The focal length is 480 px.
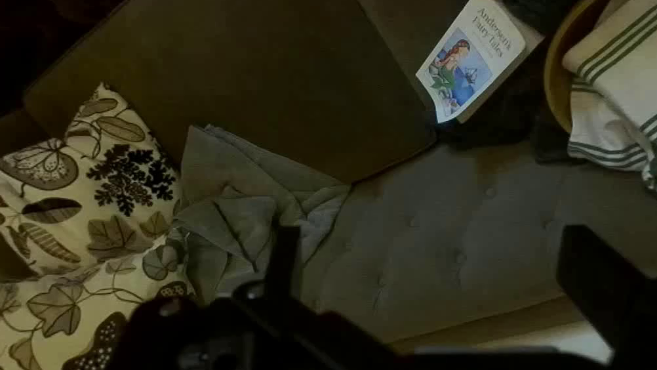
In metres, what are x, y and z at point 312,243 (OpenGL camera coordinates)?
(-0.035, -0.130, -1.064)

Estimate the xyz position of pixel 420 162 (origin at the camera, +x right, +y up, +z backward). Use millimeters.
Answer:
(196, 48, -1012)

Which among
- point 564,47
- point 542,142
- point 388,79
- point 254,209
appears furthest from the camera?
point 254,209

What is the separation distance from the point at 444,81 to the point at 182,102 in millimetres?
538

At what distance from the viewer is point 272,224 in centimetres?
109.4

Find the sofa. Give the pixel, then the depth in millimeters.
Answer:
[236,61], 948 millimeters

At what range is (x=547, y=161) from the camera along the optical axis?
809 millimetres

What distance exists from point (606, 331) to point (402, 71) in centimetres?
83.0

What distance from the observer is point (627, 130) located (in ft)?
2.229

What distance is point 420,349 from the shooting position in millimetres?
879

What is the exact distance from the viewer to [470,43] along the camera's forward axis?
0.769 meters

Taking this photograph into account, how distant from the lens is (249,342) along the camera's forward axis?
113mm

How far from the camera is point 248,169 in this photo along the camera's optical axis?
1044 mm

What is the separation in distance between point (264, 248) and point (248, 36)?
0.448 meters

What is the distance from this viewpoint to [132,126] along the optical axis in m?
1.039

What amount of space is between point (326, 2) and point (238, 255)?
1.776ft

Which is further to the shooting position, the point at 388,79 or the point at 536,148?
the point at 388,79

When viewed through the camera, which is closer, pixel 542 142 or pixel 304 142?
pixel 542 142
